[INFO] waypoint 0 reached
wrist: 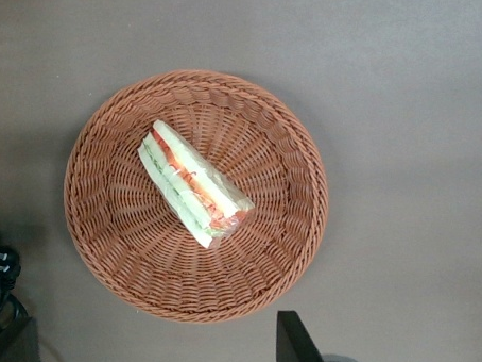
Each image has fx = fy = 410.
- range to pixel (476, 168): 51.3 centimetres
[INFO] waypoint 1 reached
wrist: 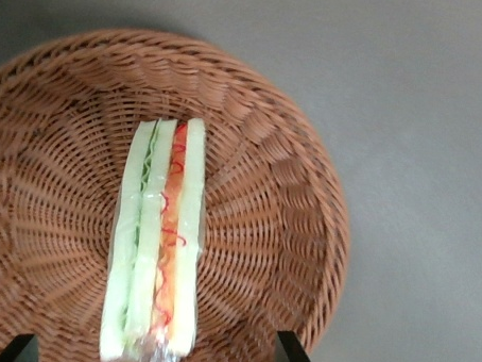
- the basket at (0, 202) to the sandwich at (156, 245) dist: 15.2 centimetres
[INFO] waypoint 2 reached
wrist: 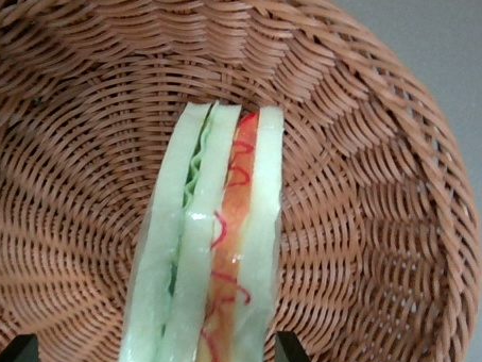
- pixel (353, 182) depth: 22.0 centimetres
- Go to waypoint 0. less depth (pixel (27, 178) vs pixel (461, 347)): pixel (27, 178)
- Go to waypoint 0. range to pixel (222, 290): 51.1 centimetres
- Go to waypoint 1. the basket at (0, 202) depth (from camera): 30.2 centimetres
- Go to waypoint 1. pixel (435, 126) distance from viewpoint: 31.9 centimetres
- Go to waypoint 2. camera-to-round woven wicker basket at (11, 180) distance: 21.6 centimetres
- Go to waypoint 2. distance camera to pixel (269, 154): 17.8 centimetres
